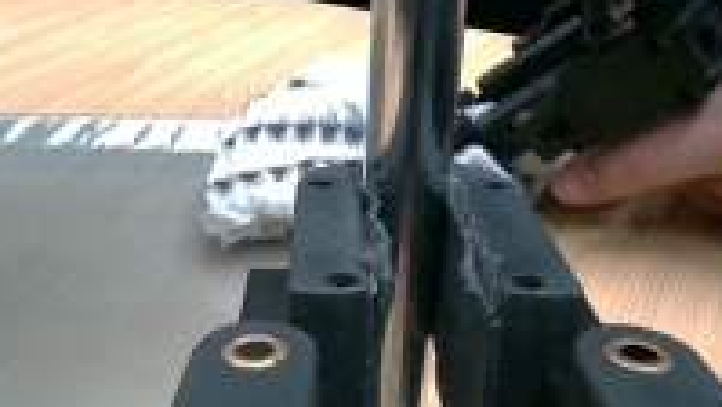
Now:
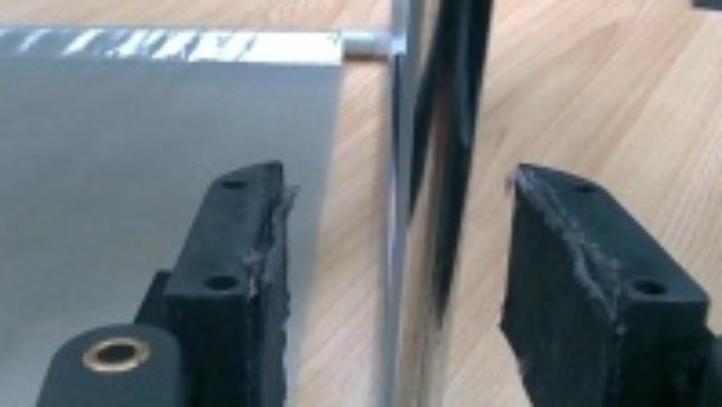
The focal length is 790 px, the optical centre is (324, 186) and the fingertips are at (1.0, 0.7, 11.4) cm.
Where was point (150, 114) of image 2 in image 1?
[135, 208]
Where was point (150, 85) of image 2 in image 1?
[135, 177]
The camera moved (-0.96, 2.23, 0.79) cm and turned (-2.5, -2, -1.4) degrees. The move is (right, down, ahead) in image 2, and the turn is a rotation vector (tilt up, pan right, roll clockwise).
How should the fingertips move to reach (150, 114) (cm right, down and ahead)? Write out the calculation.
Same point in image 1: (135, 208)
Lens distortion: small
Without the rotation = (135, 208) rotated by (2.5, 2, 1.4) degrees = (164, 169)
Parallax in y = 169 − 114 = 55 px
Pixels from centre = 169 − 186 = -17 px
Depth = (focal length × move down − pixels from centre × move ahead) ÷ parallax = (790 × 2.23 − (-17) × 0.79) ÷ 55 = (1761.7 − (-13.43)) ÷ 55 = 1775.13 ÷ 55 = 32.3 cm
Right of the camera = (x − centre x) × depth ÷ focal length = (150 − 324) × 32.3 ÷ 790 = -7.1 cm
Down from the camera = (y − centre y) × depth ÷ focal length = (114 − 186) × 32.3 ÷ 790 = -2.9 cm
Offset = (right, down, depth) − fingertips = (-7.1, -2.9, 32.3) − (1.0, 0.7, 11.4) = (-8.1, -3.6, 20.9) cm
Between the fingers? no
